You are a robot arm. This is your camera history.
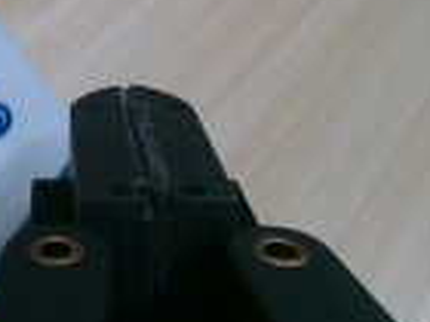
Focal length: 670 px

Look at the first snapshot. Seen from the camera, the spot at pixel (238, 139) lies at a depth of 182 millimeters.
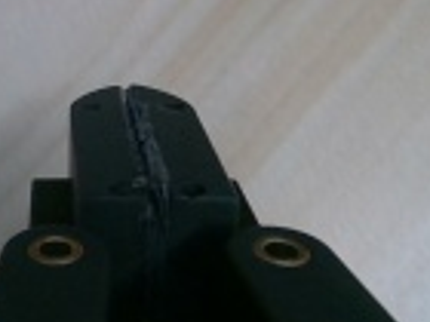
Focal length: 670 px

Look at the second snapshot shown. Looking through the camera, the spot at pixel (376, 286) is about 142 millimeters away.
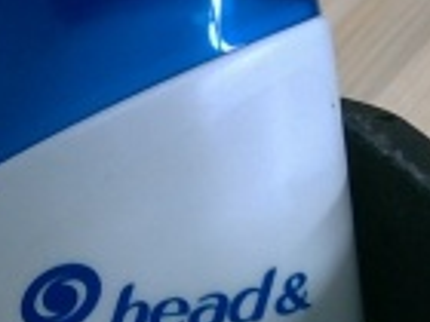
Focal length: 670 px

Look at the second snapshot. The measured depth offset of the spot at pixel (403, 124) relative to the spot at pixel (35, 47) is 22 millimeters.
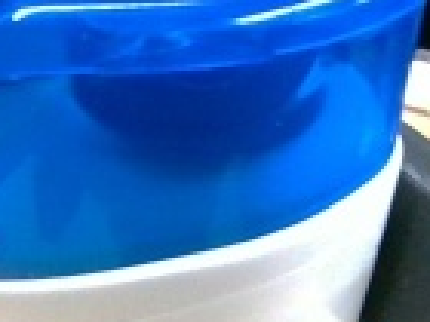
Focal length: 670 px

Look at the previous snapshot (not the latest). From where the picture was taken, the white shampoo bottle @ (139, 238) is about 76 millimeters away.
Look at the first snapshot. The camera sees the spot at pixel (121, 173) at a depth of 82 millimeters.
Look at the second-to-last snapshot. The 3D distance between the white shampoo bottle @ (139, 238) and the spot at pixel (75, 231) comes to 7 millimeters.
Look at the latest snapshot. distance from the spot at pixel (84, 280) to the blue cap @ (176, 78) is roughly 24 millimeters
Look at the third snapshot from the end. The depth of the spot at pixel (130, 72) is 138 millimeters.
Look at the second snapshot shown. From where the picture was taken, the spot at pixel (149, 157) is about 86 millimeters away.
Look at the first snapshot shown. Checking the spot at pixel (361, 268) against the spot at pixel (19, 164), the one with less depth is the spot at pixel (19, 164).
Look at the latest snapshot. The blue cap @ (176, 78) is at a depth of 61 millimeters.
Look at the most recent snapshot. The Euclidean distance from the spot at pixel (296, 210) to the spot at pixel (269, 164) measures 7 millimeters.
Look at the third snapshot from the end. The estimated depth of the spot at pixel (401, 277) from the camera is 144 millimeters.
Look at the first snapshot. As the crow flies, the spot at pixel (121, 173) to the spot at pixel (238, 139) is 102 millimeters.
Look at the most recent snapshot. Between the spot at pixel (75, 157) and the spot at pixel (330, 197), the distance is 27 millimeters.
